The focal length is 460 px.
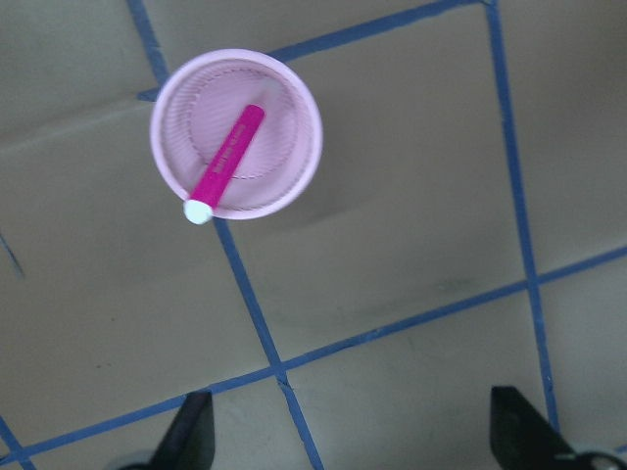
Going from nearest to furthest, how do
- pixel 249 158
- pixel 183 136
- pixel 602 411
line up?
pixel 183 136
pixel 249 158
pixel 602 411

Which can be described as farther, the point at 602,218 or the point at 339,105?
the point at 602,218

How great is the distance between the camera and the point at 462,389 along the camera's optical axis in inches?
17.14

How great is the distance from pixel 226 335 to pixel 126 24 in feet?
0.811

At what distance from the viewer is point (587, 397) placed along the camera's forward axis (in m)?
0.457

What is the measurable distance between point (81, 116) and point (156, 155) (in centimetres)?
12.1

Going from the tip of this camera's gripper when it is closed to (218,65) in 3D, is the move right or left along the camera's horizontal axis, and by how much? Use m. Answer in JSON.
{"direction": "left", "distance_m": 0.063}

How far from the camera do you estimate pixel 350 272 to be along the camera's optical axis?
0.384 metres

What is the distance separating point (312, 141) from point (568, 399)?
0.390m

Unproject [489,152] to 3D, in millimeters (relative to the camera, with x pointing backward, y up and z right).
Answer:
(-367, 67, 140)

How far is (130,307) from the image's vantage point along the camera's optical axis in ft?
1.215

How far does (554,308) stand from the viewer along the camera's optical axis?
0.420 metres

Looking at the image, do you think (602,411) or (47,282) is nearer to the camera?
(47,282)

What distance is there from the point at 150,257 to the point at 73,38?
0.534ft

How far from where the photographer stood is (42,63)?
12.17 inches

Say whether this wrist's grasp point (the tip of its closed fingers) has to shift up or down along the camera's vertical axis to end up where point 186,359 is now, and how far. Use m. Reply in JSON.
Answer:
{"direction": "down", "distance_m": 0.049}

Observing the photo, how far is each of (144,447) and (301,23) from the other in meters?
0.383

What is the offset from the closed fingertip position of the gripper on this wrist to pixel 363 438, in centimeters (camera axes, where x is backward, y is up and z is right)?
(-27.8, -13.8, 3.5)

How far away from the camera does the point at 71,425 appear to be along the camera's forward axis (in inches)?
15.60

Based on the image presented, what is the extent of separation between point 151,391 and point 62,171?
0.197 metres

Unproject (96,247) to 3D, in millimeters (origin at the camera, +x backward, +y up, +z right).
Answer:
(-352, -9, -169)

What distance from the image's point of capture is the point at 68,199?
0.339 meters

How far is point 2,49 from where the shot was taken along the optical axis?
0.304m

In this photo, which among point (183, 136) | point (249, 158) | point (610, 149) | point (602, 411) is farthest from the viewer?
point (602, 411)

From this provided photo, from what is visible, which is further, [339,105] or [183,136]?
[339,105]

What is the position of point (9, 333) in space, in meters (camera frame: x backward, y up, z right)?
(-0.364, -0.079, -0.246)

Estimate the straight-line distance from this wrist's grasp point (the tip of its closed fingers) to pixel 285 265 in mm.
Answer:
221
